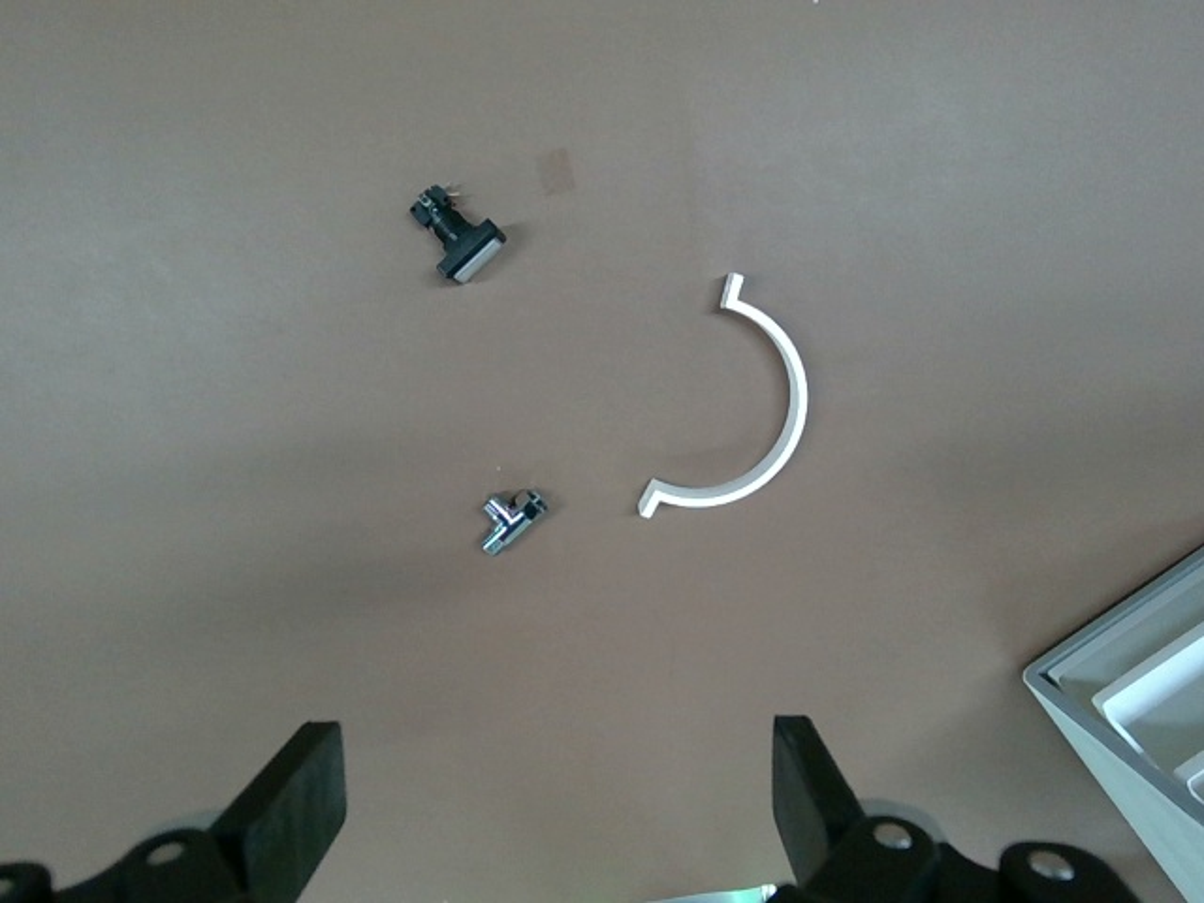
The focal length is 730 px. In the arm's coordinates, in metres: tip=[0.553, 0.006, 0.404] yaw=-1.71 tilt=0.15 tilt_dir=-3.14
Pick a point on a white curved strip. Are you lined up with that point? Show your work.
White curved strip: at (663, 493)
Spot straight below the gripper: (582, 415)
Gap right in the picture ≈ 0.061 m
Gap up in the picture ≈ -0.060 m
Picture right, in the arm's axes = (cos(yaw), sin(yaw)) = (cos(-1.71), sin(-1.71)) = (-0.139, -0.990)
Picture up, in the arm's axes = (-sin(yaw), cos(yaw)) = (0.990, -0.139)
Move = gap right × picture right + gap up × picture up = 0.061 × (-0.139, -0.990) + (-0.060) × (0.990, -0.139) = (-0.068, -0.052) m
Goal = tip + move = (0.553, 0.006) + (-0.068, -0.052) = (0.485, -0.046) m
Length of the move = √((-0.068)² + (-0.052)²) = 0.086 m
Lined up (within 0.02 m)? 0.086 ≥ 0.02, so no
